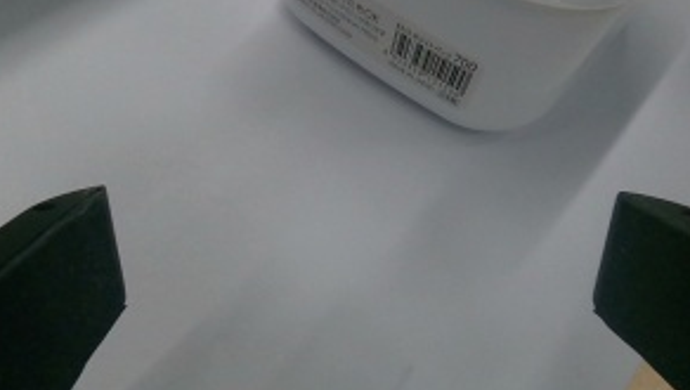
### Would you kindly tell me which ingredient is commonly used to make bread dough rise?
Yeast

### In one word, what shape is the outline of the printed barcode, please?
Rectangular

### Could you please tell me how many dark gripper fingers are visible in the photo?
There are two dark gripper fingers visible.

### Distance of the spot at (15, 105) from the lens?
0.157m

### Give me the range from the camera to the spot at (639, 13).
0.218m

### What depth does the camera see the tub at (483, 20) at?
0.134m

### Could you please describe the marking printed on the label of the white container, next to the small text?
Black barcode stripes

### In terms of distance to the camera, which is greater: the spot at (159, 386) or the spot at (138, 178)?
The spot at (138, 178)

